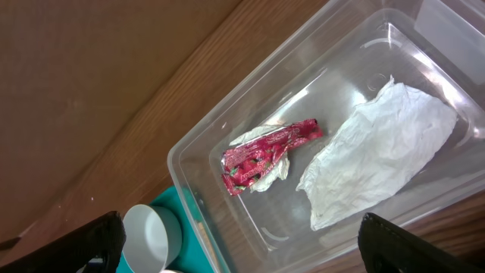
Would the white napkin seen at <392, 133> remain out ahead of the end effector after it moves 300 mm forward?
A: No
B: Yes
A
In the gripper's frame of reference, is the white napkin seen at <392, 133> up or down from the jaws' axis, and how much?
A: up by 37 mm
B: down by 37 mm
B
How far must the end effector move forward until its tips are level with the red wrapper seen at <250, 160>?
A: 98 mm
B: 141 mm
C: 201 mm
C
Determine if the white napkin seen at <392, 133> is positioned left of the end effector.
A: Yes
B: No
B
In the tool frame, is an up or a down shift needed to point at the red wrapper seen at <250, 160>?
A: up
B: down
B
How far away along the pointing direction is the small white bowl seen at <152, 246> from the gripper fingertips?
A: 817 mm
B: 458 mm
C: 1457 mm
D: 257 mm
D
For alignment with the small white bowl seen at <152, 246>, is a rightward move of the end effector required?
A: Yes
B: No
B
